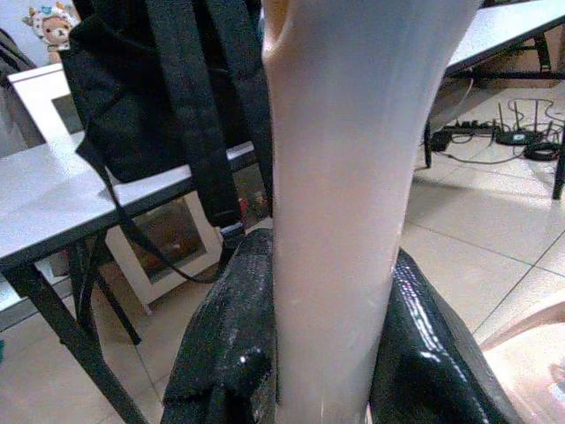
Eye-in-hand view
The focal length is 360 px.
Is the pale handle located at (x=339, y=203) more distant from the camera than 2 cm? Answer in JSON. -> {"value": true}
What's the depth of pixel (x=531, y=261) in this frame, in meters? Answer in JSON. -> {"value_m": 1.048}
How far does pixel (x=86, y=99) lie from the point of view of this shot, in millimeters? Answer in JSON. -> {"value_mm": 428}
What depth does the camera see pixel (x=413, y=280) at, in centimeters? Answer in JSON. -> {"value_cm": 6.3}
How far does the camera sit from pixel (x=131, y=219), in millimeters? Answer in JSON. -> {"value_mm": 427}
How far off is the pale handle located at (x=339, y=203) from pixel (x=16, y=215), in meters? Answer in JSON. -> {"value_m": 0.574}
